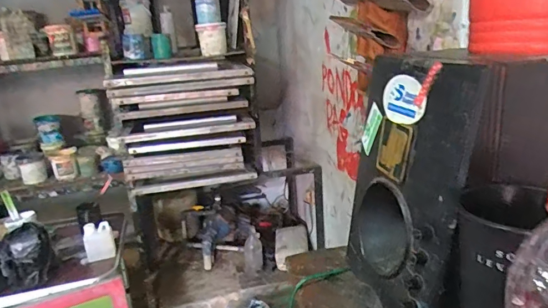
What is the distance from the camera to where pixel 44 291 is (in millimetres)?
1246

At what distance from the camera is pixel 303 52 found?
218.7 centimetres

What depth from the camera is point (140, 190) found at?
1.783 metres

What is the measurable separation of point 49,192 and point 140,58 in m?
0.780

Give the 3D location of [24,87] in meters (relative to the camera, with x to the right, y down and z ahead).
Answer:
(-1.194, -0.317, 1.991)

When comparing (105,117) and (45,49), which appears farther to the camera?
(105,117)

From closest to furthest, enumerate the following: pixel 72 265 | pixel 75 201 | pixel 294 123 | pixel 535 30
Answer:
1. pixel 535 30
2. pixel 72 265
3. pixel 75 201
4. pixel 294 123

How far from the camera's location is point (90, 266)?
139.4cm

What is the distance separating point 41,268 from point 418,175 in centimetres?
118.3

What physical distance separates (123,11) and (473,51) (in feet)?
5.542

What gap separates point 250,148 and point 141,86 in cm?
52.0

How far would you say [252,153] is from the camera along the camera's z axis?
1.836m

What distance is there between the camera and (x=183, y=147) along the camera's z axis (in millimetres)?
1754

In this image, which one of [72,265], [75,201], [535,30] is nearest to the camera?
[535,30]

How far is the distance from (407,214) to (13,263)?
122.2 centimetres

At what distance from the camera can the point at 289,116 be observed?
8.289 feet

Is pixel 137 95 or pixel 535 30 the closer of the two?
pixel 535 30

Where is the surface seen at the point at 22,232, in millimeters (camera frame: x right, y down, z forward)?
(-738, 232, 1223)

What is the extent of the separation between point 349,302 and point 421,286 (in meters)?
0.118

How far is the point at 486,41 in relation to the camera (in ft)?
1.374

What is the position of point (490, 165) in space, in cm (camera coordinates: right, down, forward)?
(18.5, 1.0, 35.6)

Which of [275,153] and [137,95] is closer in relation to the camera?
[137,95]

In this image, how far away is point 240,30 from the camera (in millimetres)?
1752
